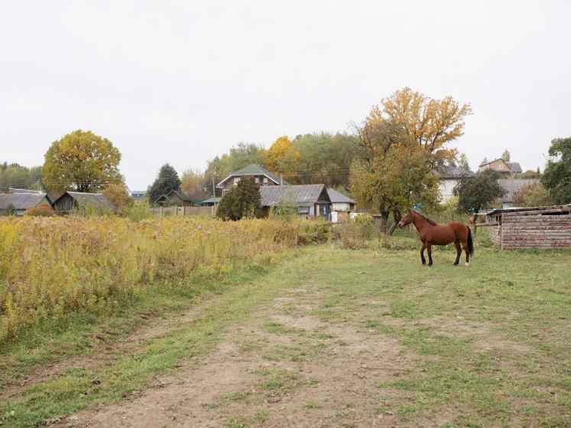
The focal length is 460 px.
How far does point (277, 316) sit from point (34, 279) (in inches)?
149

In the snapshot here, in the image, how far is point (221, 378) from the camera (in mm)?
4640

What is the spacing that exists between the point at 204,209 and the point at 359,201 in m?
25.0

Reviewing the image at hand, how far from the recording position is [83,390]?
4.50 m

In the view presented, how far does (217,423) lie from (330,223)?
2303cm

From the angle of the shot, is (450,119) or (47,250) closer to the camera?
(47,250)

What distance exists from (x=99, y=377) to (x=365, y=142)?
32.4 metres

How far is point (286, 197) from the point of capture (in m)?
46.2

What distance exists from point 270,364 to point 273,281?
6674 millimetres

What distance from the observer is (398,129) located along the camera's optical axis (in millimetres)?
35538

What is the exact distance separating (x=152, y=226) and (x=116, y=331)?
6835mm

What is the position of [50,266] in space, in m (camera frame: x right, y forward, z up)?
(-3.99, 7.81, -0.90)

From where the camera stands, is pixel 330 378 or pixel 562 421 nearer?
pixel 562 421

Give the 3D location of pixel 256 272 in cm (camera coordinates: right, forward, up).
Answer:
(-82, 1306, -167)

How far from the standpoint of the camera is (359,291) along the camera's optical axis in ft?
32.1

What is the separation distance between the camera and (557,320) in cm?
684

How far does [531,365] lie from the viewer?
4.83m

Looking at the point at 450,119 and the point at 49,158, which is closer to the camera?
the point at 450,119

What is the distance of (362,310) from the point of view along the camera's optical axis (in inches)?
309

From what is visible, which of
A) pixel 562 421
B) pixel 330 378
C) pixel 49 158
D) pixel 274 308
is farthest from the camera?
pixel 49 158

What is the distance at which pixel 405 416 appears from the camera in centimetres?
365

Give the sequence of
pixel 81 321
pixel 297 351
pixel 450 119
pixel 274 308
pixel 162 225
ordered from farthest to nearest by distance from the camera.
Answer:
pixel 450 119, pixel 162 225, pixel 274 308, pixel 81 321, pixel 297 351

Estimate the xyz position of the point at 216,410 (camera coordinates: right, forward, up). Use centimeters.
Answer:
(-58, 385, -164)
